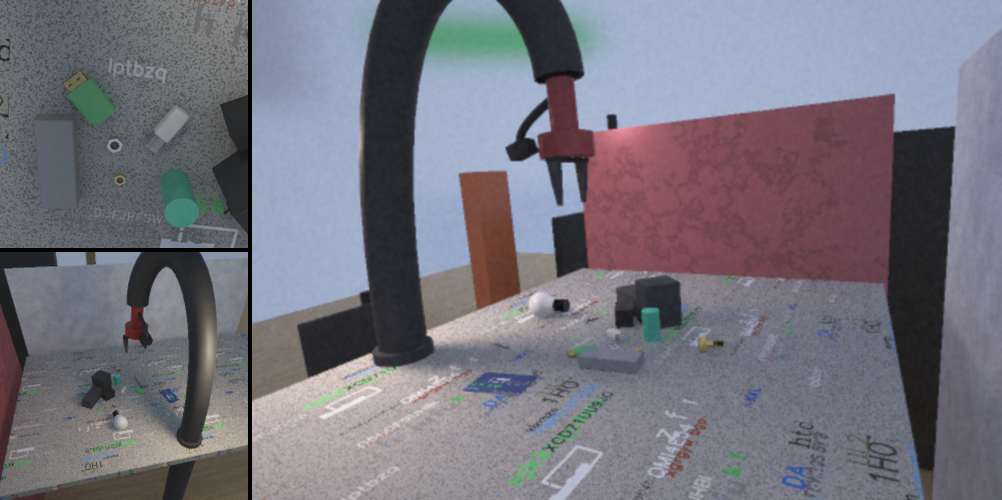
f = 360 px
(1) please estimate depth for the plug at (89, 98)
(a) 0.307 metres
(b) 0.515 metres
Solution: (a) 0.307 metres
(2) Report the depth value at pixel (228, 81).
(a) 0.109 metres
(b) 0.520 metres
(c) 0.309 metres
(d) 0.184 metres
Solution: (c) 0.309 metres
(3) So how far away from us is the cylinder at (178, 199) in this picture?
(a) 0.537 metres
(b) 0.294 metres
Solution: (b) 0.294 metres
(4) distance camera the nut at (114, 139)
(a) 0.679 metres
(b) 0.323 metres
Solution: (b) 0.323 metres
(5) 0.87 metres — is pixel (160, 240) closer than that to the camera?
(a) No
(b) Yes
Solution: (b) Yes
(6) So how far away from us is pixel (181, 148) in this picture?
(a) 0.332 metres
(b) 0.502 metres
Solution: (a) 0.332 metres
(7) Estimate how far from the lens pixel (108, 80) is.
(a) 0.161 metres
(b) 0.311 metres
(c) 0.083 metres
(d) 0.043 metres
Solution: (b) 0.311 metres
